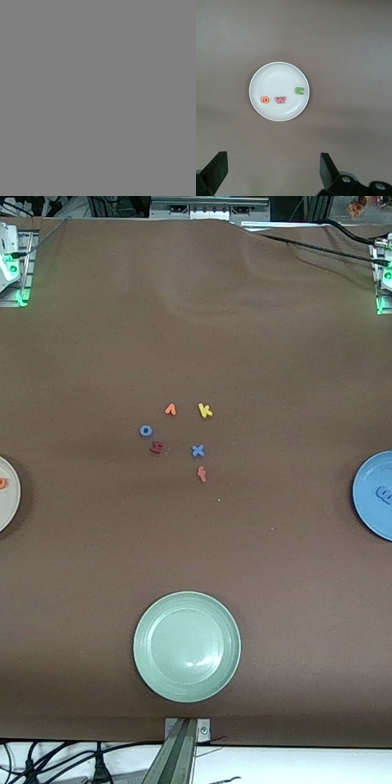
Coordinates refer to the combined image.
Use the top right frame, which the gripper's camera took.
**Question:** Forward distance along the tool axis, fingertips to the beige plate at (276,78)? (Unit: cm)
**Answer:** Approx. 37.6 cm.

